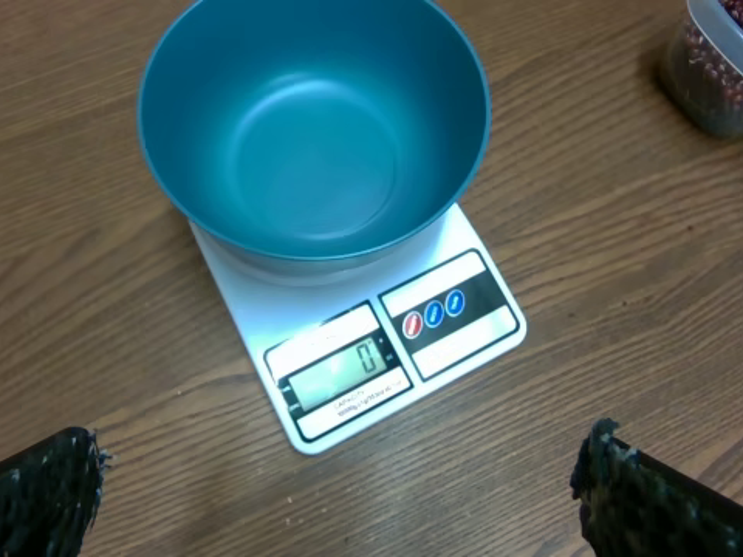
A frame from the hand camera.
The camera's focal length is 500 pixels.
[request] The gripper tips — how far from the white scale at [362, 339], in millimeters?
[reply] 192mm
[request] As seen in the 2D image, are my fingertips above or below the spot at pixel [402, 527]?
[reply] above
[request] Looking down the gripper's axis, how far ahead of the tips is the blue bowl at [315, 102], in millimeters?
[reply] 257mm
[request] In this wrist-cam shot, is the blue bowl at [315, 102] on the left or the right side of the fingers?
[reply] left
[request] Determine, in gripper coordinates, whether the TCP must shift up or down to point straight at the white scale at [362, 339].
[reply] down
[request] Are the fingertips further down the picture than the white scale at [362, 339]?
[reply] yes
